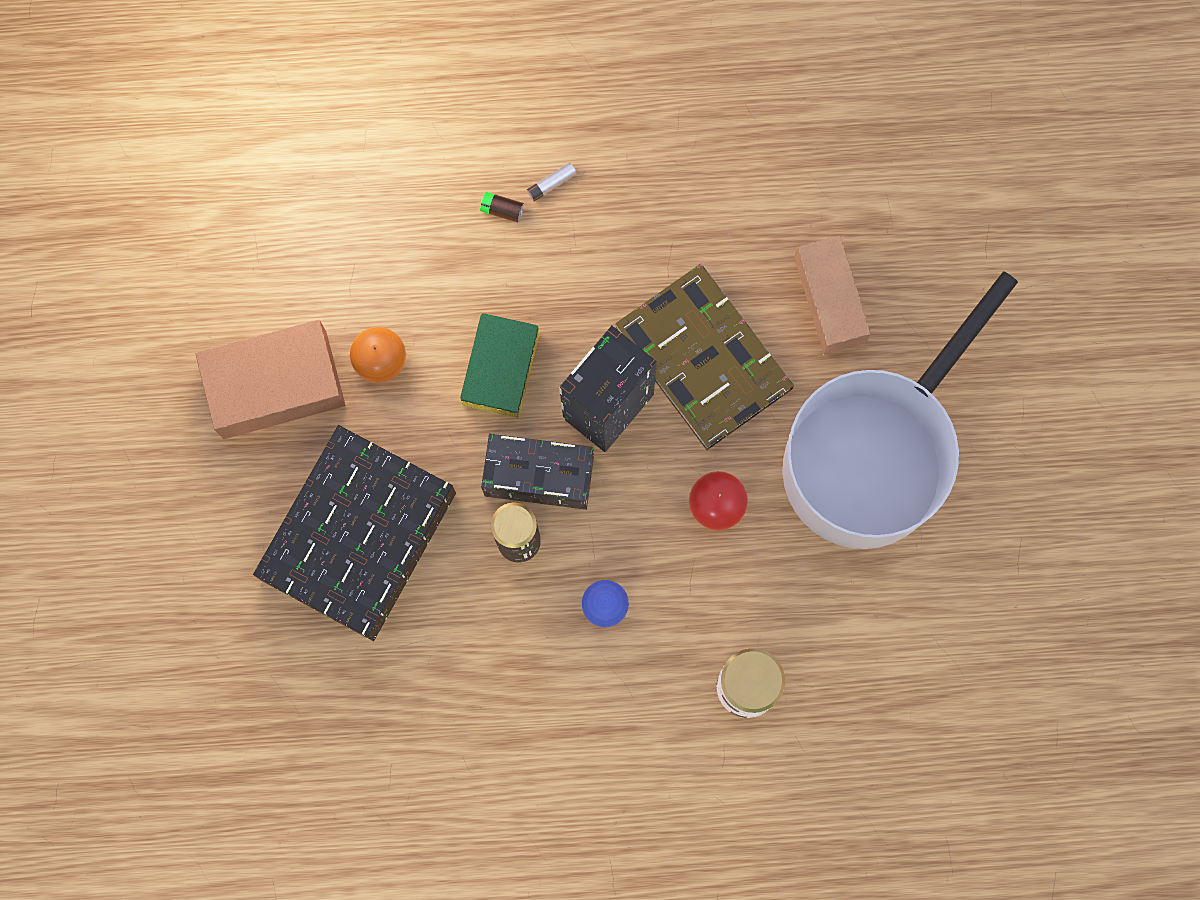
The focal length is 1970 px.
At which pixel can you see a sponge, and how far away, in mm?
(500, 365), 2412 mm

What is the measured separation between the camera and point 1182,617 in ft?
7.817

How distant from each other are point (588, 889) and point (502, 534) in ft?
1.431

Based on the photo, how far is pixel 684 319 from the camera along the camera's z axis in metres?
2.436

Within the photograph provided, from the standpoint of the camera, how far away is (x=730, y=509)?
7.712 ft

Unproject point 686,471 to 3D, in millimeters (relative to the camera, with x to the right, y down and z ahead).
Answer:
(106, 26, 2422)

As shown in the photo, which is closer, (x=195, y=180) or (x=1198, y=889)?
(x=1198, y=889)

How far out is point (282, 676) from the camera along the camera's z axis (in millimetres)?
2378

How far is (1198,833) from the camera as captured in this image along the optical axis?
7.657ft

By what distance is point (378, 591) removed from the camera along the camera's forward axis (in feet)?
7.666

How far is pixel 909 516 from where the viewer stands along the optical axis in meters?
2.405

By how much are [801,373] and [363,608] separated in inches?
24.04

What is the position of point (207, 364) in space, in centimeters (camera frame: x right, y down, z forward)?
(-47.6, -10.4, 239.0)

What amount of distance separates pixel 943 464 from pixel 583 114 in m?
0.636

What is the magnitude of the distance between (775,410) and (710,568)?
0.213 meters

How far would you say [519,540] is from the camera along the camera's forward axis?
2.272m
